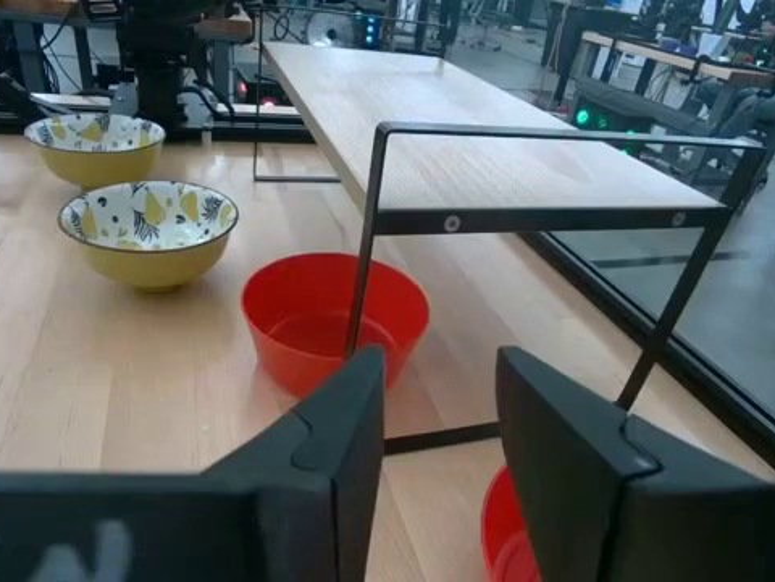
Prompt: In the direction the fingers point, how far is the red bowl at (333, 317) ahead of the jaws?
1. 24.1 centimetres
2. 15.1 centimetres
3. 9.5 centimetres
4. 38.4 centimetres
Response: 1. 24.1 centimetres

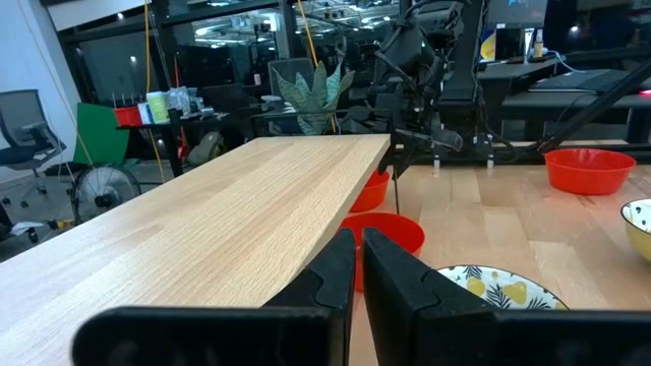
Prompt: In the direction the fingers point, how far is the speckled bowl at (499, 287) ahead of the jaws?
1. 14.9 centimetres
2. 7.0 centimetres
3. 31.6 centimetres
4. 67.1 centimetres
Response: 1. 14.9 centimetres

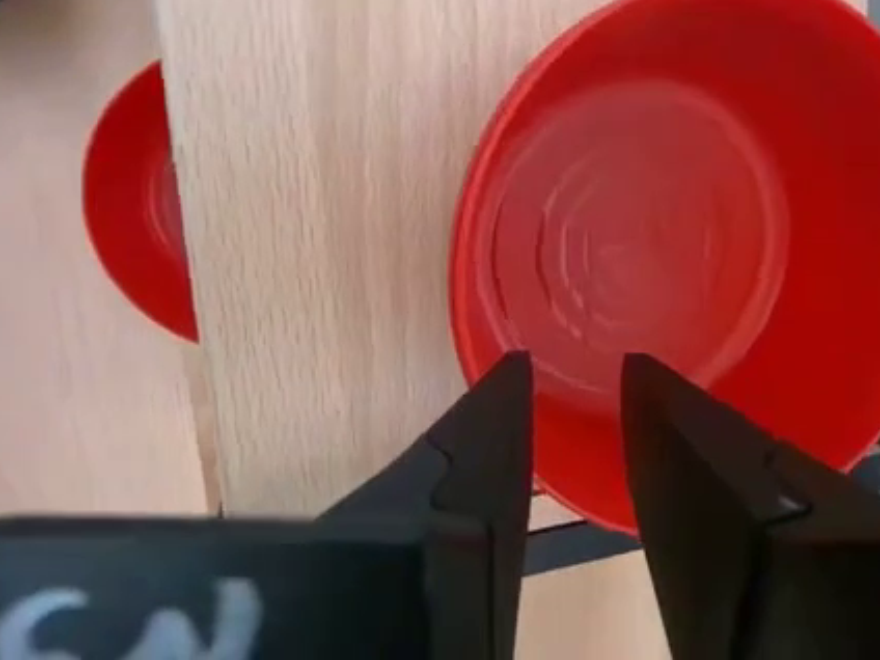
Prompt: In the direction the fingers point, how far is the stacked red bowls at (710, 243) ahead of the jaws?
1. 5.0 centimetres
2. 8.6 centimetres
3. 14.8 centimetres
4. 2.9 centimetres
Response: 2. 8.6 centimetres

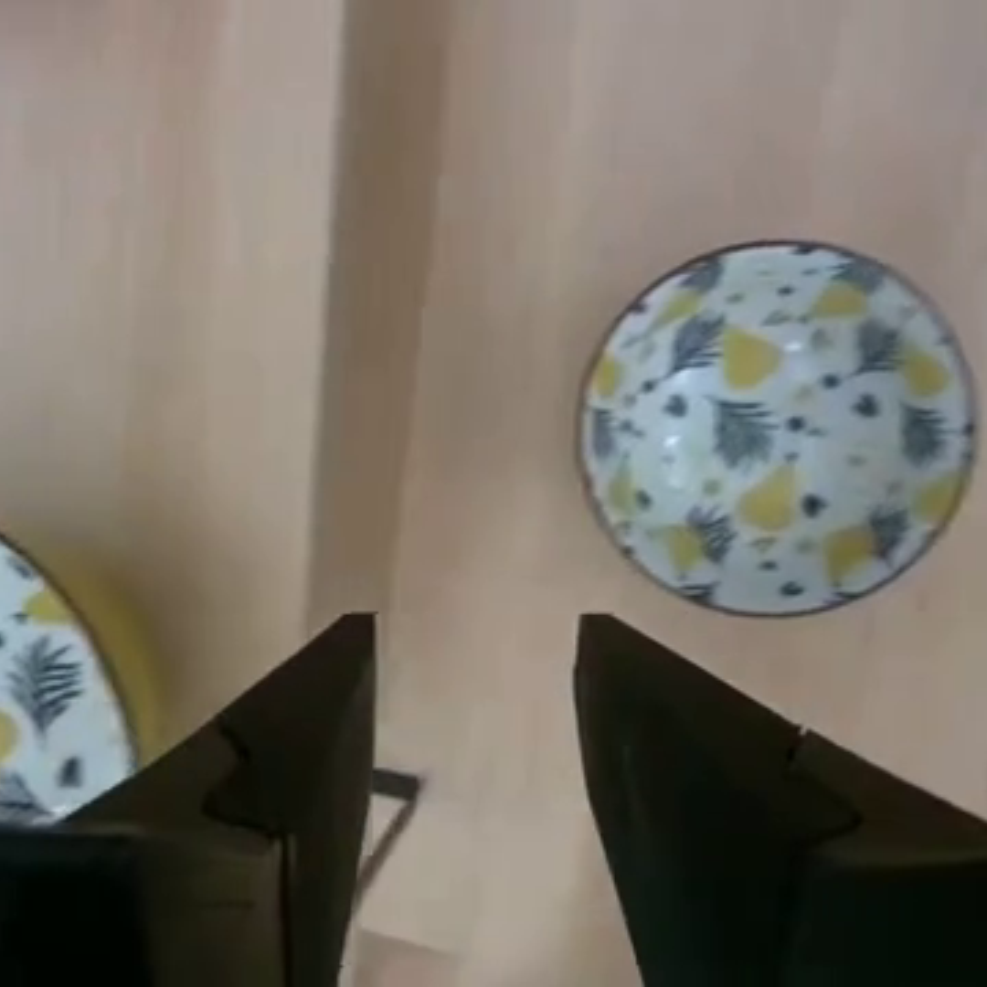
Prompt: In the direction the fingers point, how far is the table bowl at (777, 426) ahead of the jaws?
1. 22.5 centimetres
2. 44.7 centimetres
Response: 1. 22.5 centimetres

